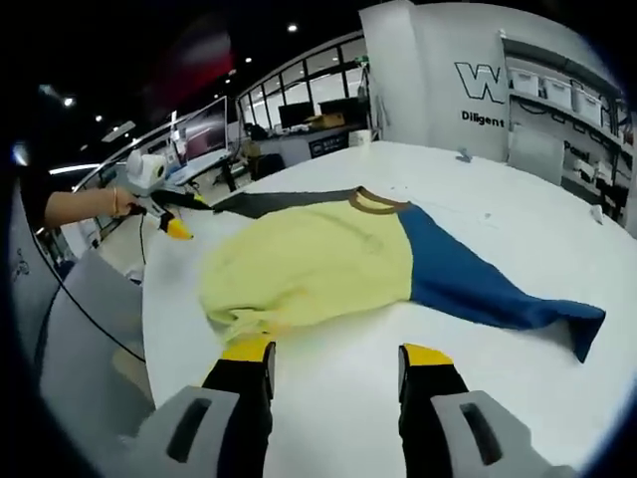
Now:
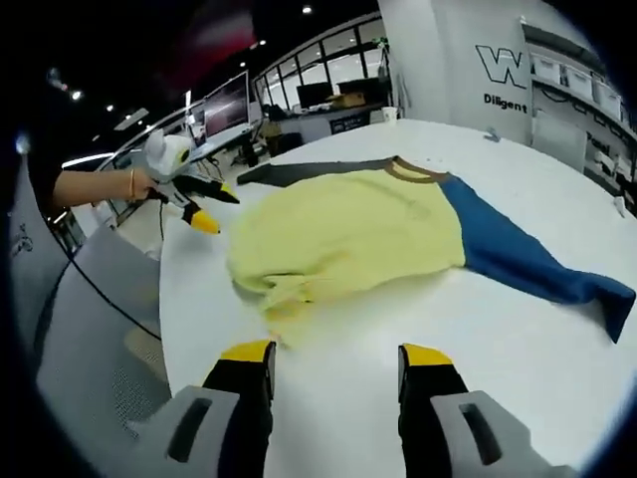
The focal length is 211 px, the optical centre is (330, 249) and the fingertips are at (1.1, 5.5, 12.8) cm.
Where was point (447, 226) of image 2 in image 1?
[399, 259]
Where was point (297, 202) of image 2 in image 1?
[264, 236]
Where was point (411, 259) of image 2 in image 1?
[359, 294]
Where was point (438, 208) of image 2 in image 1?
[393, 241]
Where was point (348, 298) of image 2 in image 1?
[303, 329]
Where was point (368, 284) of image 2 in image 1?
[318, 318]
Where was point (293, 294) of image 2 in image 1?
[252, 326]
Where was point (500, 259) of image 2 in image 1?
[448, 290]
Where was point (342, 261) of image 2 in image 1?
[299, 296]
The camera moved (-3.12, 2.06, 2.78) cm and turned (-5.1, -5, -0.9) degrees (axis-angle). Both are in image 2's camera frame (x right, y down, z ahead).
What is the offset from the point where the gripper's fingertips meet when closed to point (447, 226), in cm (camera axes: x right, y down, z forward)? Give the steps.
Same point in image 1: (399, 259)
Lens distortion: too large to triangulate
Estimated depth ≈ 23.4 cm
Right of the camera ≈ 14.7 cm
Down from the camera ≈ -2.8 cm
Offset = (right, down, depth) - fingertips = (14.7, -2.8, 23.4) - (1.1, 5.5, 12.8) = (13.6, -8.3, 10.6) cm
Between the fingers? no
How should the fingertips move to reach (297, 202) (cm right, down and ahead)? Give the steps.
Same point in image 1: (264, 236)
Lens distortion: small
Corrected for the turn = (264, 236) rotated by (5.1, 5, 0.9) degrees = (284, 217)
Shift in y = 217 - 202 = 15 px
Pixels from centre = 217 - 249 = -32 px
Depth = (focal length · move down - pixels from centre · move ahead) / shift = (211 · 2.06 - (-32) · 2.78) / 15 = (434.66 - (-88.96)) / 15 = 523.62 / 15 = 34.9 cm
Right of the camera ≈ -5.6 cm
Down from the camera ≈ -7.9 cm
Offset = (right, down, depth) - fingertips = (-5.6, -7.9, 34.9) - (1.1, 5.5, 12.8) = (-6.7, -13.4, 22.1) cm
Between the fingers? no
